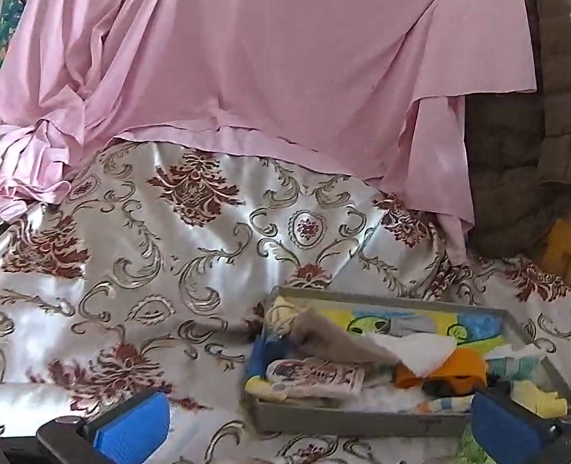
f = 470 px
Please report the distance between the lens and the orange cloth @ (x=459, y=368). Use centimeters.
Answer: 45 centimeters
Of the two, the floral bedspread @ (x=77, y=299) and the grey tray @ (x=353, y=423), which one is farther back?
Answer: The floral bedspread
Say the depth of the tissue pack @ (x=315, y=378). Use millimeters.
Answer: 448 millimeters
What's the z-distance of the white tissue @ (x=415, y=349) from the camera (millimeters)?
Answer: 468 millimeters
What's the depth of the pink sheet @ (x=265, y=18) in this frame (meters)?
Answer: 1.06 meters
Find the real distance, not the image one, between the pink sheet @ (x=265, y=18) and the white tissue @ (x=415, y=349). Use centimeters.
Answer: 89 centimeters
